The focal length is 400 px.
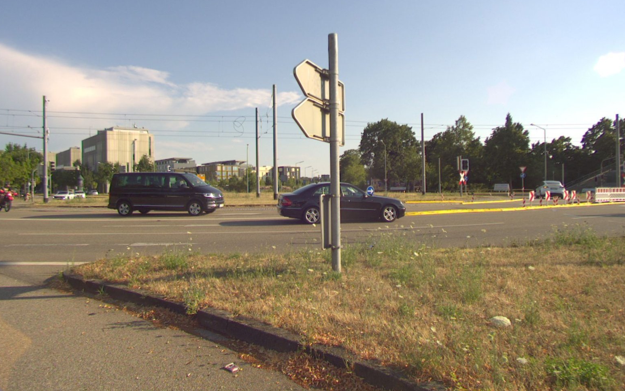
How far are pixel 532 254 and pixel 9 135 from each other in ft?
123

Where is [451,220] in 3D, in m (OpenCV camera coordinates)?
(4.93, 0.85, 14.52)

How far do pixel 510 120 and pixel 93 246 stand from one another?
67.0 m

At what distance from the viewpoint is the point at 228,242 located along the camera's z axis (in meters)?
9.97

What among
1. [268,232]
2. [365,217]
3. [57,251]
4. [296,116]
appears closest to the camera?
[296,116]

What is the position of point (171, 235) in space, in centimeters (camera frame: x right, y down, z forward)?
(-390, 107, 1111)

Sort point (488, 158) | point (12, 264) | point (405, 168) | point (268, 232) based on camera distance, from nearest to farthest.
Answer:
point (12, 264), point (268, 232), point (488, 158), point (405, 168)

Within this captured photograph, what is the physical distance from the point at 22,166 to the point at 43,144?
176 ft

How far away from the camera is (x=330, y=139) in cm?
574

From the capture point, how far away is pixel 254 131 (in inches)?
1545

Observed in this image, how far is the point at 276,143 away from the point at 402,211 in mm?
15664

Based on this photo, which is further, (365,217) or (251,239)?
(365,217)

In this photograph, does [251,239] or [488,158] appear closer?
[251,239]

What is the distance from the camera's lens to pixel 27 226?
1413 centimetres

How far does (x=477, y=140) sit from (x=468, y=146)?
179cm

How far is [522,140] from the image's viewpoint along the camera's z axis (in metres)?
62.0

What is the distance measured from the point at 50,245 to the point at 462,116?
7064cm

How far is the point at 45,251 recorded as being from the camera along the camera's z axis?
8.84 metres

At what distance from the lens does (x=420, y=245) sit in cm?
785

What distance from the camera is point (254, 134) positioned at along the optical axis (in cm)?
3933

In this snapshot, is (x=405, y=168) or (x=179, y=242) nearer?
(x=179, y=242)

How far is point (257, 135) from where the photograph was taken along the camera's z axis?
129 feet

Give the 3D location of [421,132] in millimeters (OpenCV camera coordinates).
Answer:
(11676, -6557, 43338)
